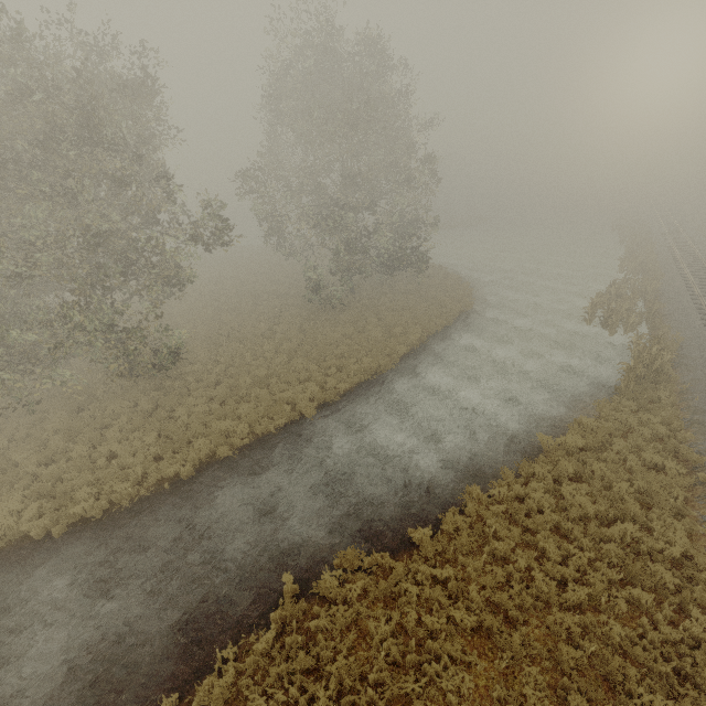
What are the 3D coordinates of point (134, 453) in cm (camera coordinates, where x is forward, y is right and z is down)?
(1409, -874, 403)

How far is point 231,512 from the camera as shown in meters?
11.4

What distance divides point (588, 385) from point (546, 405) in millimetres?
2935

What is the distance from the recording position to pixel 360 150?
25.6m

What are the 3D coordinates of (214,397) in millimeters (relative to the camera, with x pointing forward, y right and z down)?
(17344, -6802, 2195)

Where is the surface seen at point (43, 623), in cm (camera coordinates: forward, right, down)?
(878, -770, 674)

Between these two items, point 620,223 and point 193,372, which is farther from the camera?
point 620,223

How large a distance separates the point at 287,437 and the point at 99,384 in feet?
37.8

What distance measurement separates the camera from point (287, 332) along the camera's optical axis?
22.8 meters

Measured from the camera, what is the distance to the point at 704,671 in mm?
6695

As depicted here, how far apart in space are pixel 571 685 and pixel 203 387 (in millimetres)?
16972

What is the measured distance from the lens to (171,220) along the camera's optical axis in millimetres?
15867

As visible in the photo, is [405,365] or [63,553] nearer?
[63,553]

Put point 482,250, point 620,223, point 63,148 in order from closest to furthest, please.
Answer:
1. point 63,148
2. point 482,250
3. point 620,223

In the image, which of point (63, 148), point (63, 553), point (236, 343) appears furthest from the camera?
point (236, 343)

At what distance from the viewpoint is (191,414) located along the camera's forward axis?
15.9 m

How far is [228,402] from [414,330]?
1191 centimetres

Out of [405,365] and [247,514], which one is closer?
[247,514]

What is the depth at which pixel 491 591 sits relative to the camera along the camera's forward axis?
8.61 meters

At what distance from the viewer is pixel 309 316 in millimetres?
26062
